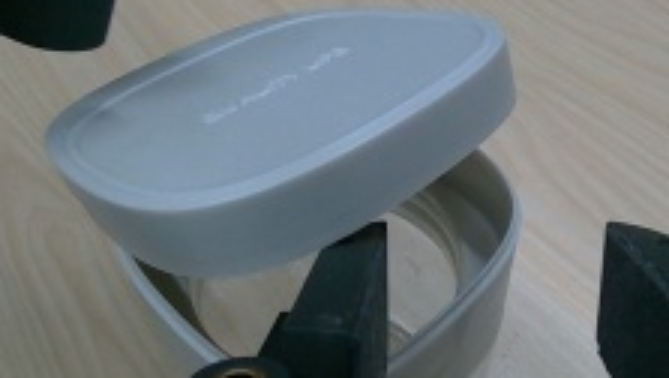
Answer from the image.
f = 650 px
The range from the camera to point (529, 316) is 230 mm.
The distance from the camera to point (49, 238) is 273 mm.
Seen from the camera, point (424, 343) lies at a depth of 113 mm.
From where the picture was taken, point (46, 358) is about 237 mm away.
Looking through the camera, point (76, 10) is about 121 mm away.
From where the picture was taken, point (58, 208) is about 283 mm away.
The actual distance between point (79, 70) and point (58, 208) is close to 91 mm.
